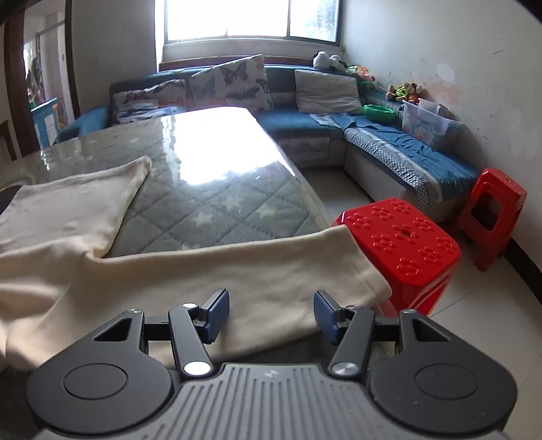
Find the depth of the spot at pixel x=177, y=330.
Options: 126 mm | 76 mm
76 mm
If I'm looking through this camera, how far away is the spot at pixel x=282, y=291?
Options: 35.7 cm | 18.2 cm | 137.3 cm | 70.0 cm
18.2 cm
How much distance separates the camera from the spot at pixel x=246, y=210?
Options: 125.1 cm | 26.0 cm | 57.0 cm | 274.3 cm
26.0 cm
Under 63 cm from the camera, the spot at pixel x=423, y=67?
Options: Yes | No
No
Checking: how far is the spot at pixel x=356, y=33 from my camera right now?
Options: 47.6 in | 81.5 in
81.5 in
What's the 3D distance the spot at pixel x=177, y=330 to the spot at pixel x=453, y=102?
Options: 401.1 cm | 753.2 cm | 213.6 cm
213.6 cm
